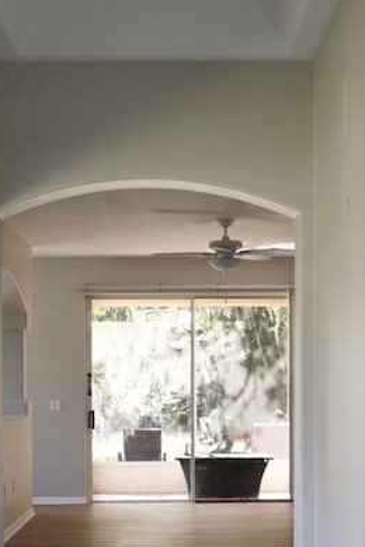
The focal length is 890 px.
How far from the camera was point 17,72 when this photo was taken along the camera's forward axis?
5031mm

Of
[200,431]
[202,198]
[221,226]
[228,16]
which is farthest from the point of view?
[200,431]

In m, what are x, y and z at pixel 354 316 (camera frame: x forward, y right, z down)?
(3.88, 0.74, 0.19)

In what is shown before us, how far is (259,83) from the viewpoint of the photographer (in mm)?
5035

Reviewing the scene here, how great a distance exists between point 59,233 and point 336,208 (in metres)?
4.51

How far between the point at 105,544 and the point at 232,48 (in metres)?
3.99

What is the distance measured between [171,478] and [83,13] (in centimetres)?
636

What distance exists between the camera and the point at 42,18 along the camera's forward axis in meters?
4.79

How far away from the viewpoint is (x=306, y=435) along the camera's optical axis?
4.91 metres

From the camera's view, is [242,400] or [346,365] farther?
[242,400]

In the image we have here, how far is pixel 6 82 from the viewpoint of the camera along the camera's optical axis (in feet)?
16.5

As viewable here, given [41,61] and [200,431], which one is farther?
[200,431]

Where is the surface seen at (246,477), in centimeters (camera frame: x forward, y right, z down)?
(975, 72, 228)

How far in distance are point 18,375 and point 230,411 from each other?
8.54 ft

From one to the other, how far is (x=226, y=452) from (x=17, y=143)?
5839mm

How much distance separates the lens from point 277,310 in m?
10.1

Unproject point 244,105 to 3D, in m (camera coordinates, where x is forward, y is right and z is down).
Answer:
(5.02, 0.33, -0.88)

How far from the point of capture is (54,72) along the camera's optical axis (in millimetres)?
5028

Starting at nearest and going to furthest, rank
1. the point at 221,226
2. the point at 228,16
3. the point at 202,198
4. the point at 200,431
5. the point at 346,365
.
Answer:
the point at 346,365, the point at 228,16, the point at 202,198, the point at 221,226, the point at 200,431

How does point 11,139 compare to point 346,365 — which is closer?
point 346,365

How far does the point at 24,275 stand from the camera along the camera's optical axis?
8.51 metres

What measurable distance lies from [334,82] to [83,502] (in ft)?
20.7

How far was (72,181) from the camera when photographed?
4.96 meters
